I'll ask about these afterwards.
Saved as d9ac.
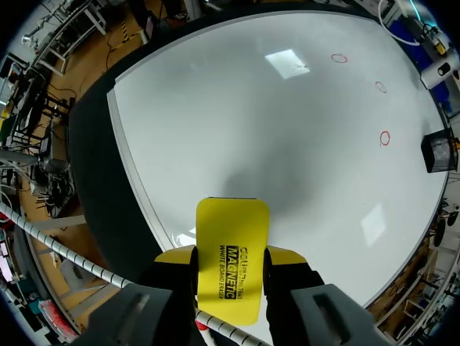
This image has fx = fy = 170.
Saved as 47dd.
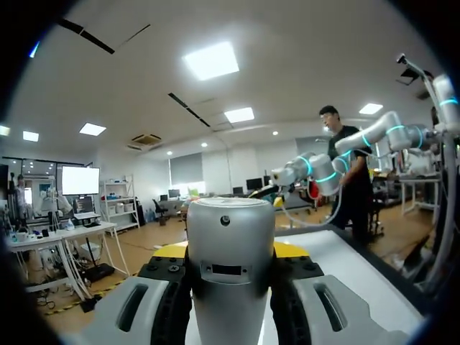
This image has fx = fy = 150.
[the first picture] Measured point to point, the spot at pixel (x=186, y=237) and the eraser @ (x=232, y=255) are 10 centimeters apart.
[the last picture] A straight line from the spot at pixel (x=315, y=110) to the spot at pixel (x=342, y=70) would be 159 centimeters long.
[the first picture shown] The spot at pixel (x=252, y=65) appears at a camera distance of 19 centimeters.
